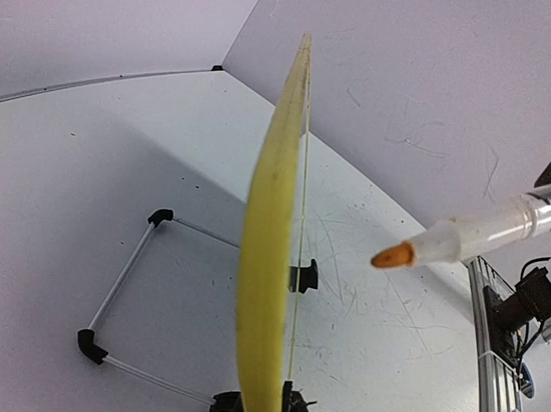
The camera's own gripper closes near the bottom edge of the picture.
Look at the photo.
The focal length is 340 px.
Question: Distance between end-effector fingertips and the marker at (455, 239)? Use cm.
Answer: Roughly 7.2 centimetres

